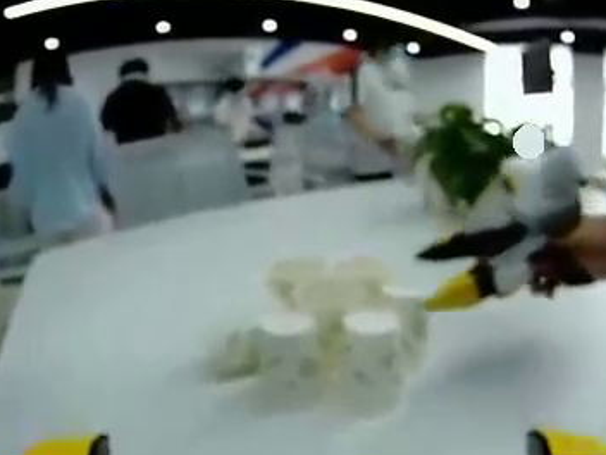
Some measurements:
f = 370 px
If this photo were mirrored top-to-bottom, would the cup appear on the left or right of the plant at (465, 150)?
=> left
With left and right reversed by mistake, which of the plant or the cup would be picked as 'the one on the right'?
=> the cup
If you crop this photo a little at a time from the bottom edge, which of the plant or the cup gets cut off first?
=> the cup
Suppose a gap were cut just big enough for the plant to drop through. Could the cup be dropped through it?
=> yes
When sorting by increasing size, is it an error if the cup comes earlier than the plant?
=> no
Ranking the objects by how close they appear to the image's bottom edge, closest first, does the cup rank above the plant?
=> yes
